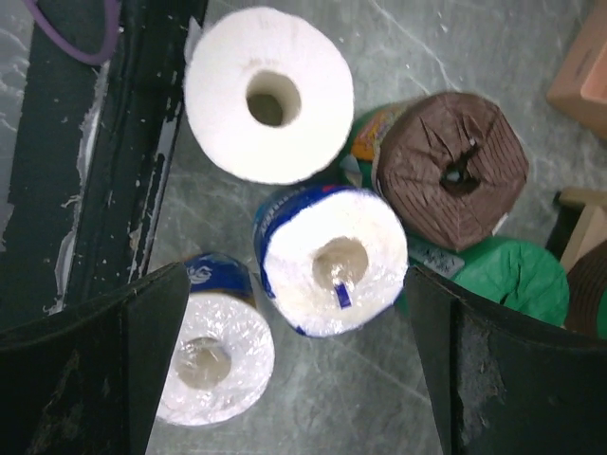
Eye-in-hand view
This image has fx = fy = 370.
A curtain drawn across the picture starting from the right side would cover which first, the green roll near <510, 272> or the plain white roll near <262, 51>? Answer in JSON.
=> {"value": "the green roll"}
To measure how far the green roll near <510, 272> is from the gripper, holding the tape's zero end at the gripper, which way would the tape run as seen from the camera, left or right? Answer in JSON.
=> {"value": "right"}
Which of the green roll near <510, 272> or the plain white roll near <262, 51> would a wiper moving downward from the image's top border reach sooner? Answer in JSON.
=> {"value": "the plain white roll"}
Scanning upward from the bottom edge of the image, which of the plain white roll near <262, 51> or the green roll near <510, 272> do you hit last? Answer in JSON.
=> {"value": "the plain white roll"}
